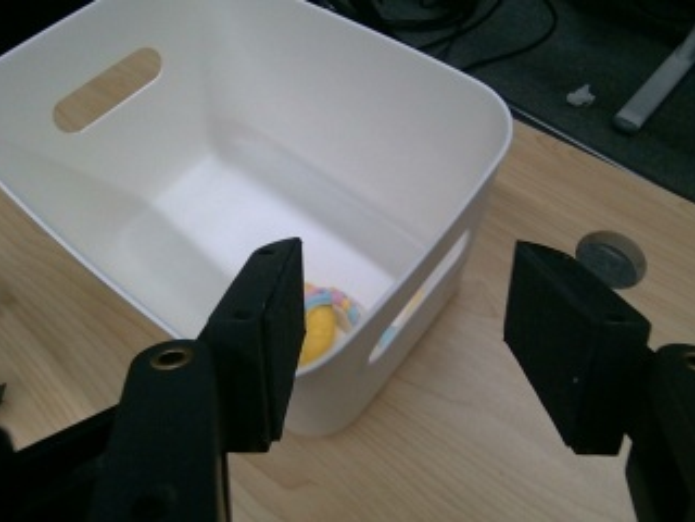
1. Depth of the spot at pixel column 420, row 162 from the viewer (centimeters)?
29.9 centimeters.
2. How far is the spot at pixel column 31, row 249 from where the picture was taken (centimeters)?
38.6 centimeters.
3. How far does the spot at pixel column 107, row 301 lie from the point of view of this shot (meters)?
0.355 meters.
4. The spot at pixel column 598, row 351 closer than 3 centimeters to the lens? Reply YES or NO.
NO.
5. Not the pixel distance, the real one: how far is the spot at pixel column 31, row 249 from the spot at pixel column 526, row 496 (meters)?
0.401 meters.
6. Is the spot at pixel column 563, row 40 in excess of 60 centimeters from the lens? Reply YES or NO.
YES.
